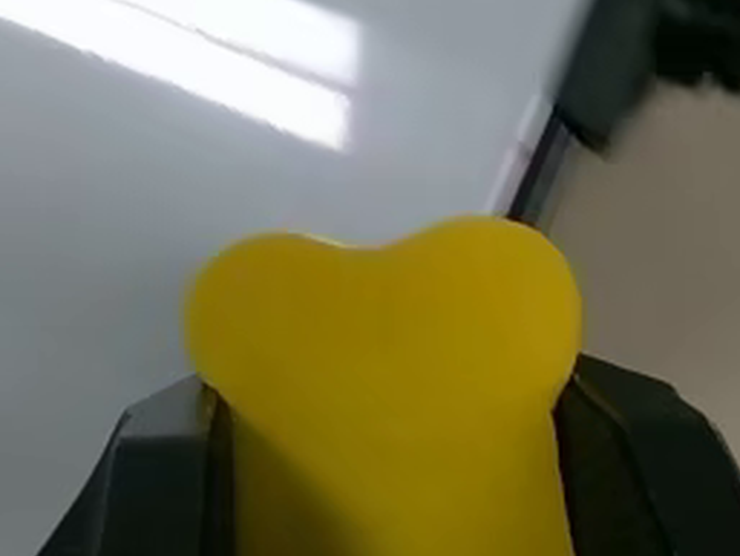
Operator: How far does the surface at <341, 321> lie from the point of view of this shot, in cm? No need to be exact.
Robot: around 9 centimetres
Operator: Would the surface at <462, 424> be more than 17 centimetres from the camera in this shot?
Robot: no
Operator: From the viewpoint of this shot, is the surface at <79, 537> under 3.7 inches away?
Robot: yes
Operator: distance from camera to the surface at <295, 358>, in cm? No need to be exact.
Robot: around 9 centimetres
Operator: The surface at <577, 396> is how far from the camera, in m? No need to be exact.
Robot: around 0.09 metres
